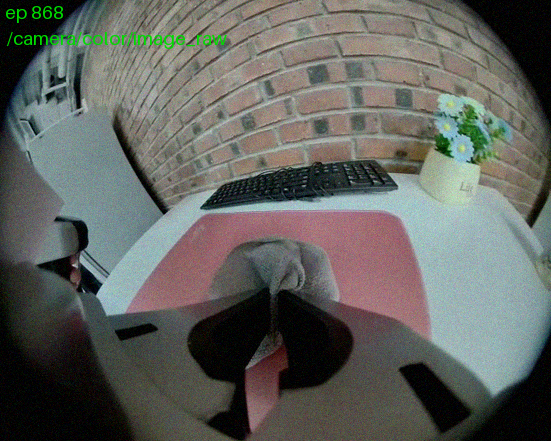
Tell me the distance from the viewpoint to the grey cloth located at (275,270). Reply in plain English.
The grey cloth located at (275,270) sits about 10.7 cm away.
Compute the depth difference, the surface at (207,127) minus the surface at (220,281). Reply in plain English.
I'd say 20.2 cm.
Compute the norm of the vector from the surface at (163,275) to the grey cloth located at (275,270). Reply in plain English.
roughly 22.2 cm
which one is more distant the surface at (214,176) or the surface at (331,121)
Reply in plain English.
I'd go with the surface at (214,176).
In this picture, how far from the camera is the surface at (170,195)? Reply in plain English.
Its depth is about 63.0 cm.
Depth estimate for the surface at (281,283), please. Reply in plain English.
10.3 cm or so.
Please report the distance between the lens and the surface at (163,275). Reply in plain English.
I'd estimate 18.0 cm.
